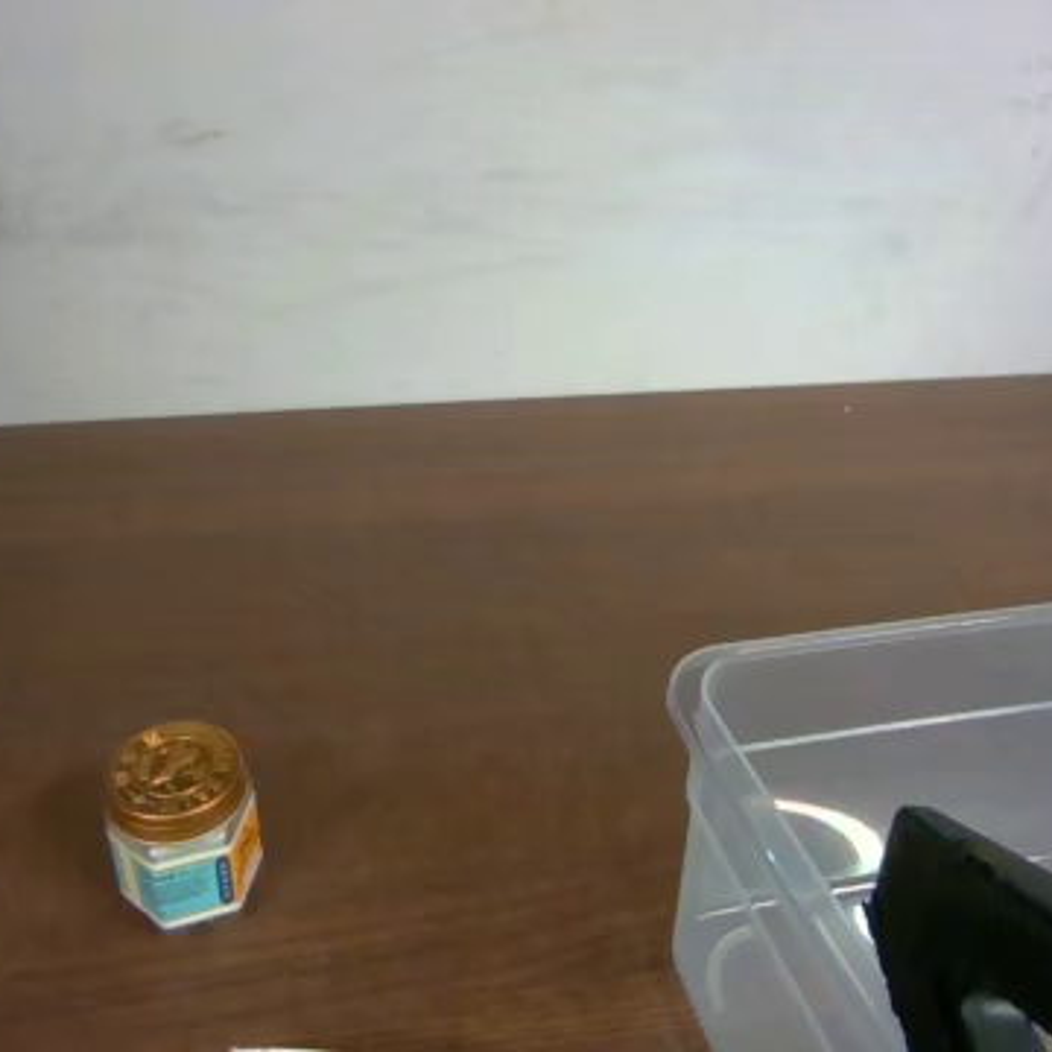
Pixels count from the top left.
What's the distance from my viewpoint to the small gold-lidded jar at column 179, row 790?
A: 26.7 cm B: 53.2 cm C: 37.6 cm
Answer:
A: 26.7 cm
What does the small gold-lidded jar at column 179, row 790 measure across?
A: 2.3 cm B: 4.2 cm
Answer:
B: 4.2 cm
